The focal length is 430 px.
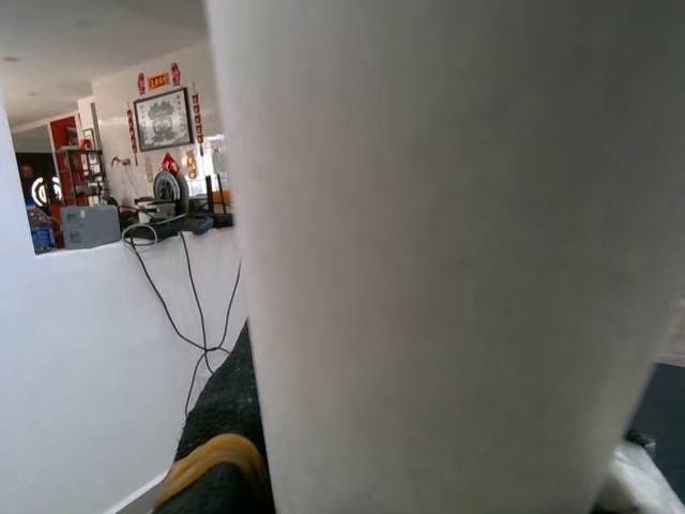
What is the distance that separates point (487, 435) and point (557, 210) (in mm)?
29

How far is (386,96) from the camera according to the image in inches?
1.75

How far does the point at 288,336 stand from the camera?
59mm

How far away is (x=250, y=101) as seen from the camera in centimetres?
5.0

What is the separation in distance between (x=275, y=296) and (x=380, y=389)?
0.060ft

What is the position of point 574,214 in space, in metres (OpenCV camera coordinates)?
(0.025, -0.004, 0.046)

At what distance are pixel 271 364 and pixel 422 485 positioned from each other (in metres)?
0.026

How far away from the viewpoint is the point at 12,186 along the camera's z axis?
1.036 metres

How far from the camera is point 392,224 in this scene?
0.048 meters

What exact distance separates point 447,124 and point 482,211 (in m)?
0.010

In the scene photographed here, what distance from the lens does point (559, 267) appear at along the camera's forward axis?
1.89 inches

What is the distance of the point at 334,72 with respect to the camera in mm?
45

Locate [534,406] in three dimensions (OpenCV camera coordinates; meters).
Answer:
(0.023, 0.019, 0.053)

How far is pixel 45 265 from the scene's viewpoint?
110.6 centimetres

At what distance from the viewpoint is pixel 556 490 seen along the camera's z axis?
0.057 metres

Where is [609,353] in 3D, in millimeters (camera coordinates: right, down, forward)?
(32, 12, 52)

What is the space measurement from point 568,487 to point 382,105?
55mm

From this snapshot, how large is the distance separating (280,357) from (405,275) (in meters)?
0.023
